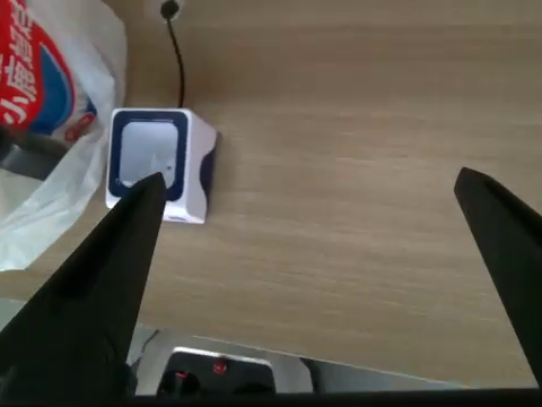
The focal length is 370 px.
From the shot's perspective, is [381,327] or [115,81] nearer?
[381,327]

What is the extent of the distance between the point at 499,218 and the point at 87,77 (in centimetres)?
43.7

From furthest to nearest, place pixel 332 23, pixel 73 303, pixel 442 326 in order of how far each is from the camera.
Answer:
pixel 332 23
pixel 442 326
pixel 73 303

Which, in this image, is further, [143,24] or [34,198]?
[143,24]

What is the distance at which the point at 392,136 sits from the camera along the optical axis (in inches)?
15.25

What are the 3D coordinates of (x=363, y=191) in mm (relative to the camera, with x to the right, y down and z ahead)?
(97, -13, 384)

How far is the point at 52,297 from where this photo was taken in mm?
76

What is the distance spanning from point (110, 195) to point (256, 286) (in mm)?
180

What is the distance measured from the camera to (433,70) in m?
0.39

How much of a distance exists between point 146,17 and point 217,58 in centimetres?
12.5

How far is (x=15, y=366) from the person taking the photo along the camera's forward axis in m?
0.06

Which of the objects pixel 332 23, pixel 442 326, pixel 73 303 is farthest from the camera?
pixel 332 23

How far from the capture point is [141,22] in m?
0.48

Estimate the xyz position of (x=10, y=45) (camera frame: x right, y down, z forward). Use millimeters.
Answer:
(-261, -158, 371)

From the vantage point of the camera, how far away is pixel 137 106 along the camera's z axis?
1.514 feet

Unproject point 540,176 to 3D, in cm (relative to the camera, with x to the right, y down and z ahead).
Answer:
(26.4, -2.6, 34.9)

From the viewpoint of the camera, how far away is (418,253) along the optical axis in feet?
1.19

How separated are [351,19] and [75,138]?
0.37 meters

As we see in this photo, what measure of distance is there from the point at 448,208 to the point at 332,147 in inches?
5.29

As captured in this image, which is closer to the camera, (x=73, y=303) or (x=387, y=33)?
(x=73, y=303)

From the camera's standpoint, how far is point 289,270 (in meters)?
0.39

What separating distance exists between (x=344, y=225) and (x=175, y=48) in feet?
1.01

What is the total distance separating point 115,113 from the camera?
38.8cm
